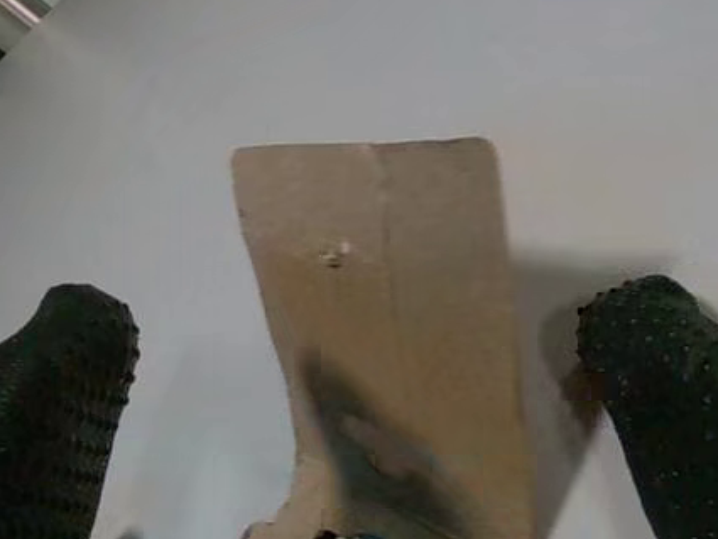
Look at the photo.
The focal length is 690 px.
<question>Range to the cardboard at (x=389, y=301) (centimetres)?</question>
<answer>9.8</answer>
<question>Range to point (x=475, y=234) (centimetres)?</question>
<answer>9.0</answer>
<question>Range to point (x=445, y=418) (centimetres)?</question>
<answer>10.2</answer>
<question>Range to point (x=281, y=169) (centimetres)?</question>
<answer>9.8</answer>
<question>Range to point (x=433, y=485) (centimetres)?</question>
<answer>10.7</answer>
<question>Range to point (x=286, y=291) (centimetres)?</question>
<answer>11.1</answer>
